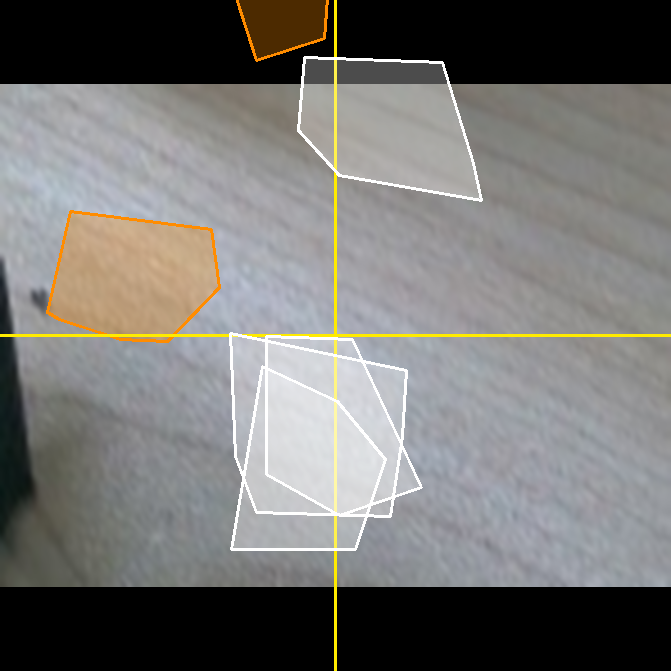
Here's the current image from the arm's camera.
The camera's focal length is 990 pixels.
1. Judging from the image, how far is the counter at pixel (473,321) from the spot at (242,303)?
Around 2.4 cm, point to point.
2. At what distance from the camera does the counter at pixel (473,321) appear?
That's 10.2 cm.
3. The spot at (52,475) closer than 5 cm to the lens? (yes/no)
no
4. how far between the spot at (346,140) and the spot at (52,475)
approx 4.7 cm
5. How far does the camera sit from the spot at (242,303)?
I'd say 10.5 cm.
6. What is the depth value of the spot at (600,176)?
Maybe 10.7 cm.
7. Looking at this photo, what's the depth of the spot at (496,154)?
Looks like 10.9 cm.
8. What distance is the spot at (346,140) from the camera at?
It's about 11.1 cm away.
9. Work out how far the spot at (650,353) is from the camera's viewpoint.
It's roughly 9.9 cm from the lens.
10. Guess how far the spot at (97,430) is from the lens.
Looks like 10.1 cm.
